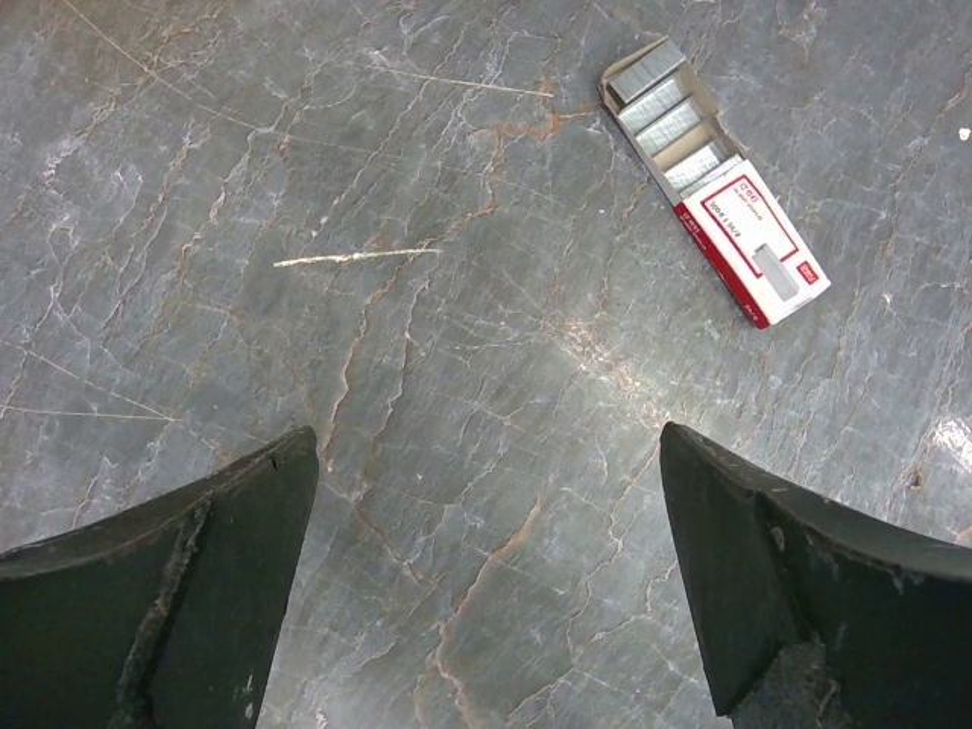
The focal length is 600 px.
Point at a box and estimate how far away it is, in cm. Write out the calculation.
Position in the image: (662, 107)
Opposite edges: (631, 57), (795, 310)
Size in the image = √((795 - 631)² + (310 - 57)²) = 302 px
True size ≈ 13.6 cm
Depth = focal length · true size / size in the image = 600 · 13.6 / 302 = 27.0 cm
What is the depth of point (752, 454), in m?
0.273
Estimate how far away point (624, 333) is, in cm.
26.8
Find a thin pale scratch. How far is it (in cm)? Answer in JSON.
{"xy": [410, 251], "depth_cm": 25.6}
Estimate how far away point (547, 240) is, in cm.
26.6
